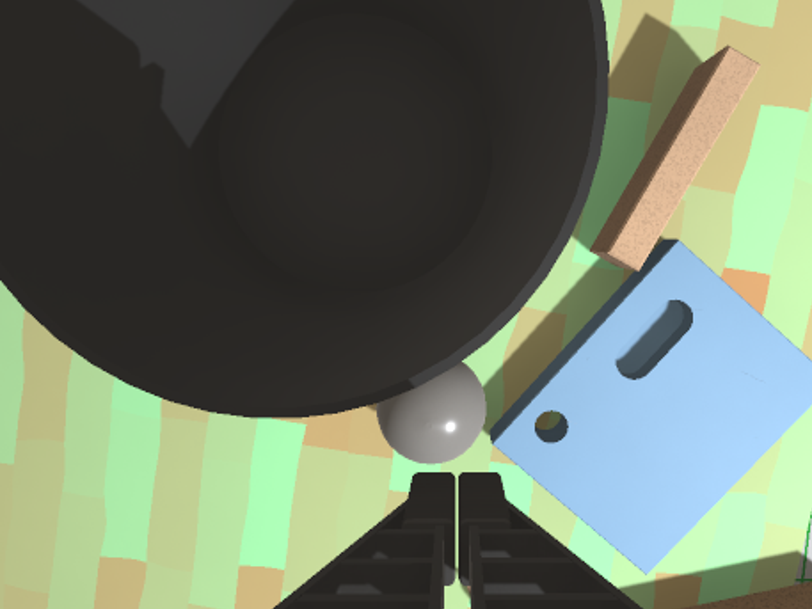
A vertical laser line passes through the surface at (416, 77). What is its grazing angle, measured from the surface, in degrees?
90°

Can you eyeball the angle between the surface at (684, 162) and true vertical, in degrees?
90°

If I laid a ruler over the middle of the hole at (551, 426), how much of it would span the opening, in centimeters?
1.4 cm

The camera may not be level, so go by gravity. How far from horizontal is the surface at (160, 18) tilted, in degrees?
80°

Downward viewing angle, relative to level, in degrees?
81°

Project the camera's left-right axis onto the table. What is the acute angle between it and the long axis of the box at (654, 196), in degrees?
62°

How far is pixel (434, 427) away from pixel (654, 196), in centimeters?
11.5 cm

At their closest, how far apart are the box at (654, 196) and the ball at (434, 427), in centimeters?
6.8 cm

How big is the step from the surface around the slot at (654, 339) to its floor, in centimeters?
0.9 cm

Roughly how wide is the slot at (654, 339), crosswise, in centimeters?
1.5 cm

